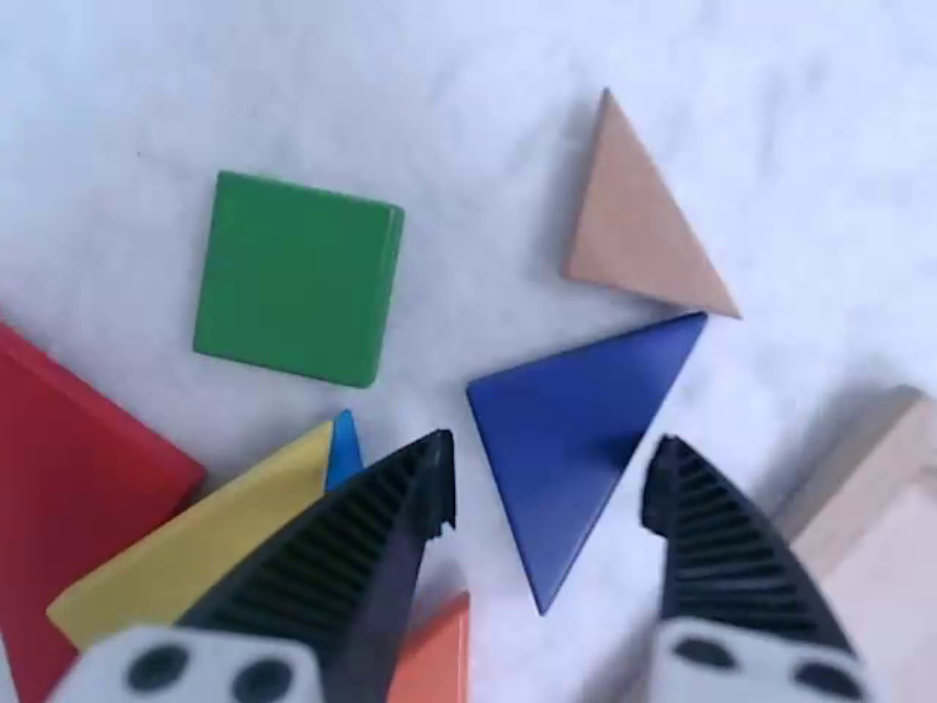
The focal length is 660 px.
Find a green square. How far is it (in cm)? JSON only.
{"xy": [296, 280], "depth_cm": 12.3}
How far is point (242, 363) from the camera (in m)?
0.126
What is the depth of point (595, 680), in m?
0.139
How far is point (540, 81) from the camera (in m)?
0.122
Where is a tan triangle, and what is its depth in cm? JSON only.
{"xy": [633, 226], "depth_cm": 11.9}
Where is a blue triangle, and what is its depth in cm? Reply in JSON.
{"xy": [579, 412], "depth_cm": 12.9}
